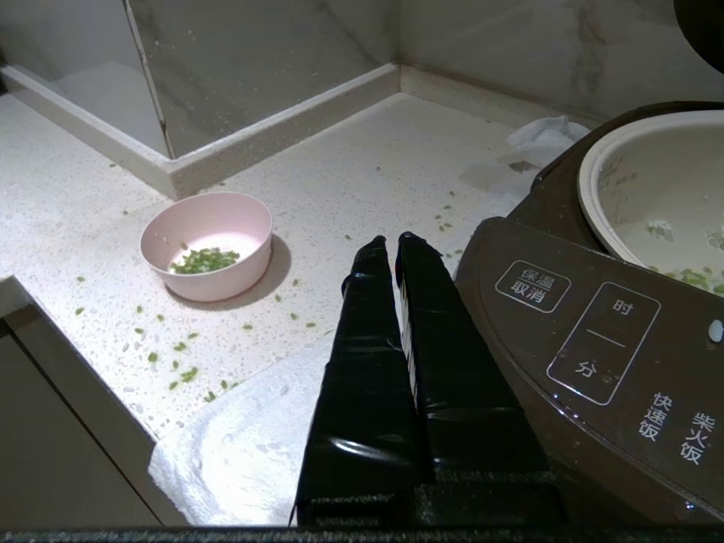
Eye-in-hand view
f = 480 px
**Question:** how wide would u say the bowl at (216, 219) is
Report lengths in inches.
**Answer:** about 4.8 inches

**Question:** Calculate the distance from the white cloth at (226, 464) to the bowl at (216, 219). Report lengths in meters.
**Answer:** about 0.250 meters

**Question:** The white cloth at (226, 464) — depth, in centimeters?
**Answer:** about 31.5 centimeters

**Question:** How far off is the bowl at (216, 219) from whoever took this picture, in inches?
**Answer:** about 18.9 inches

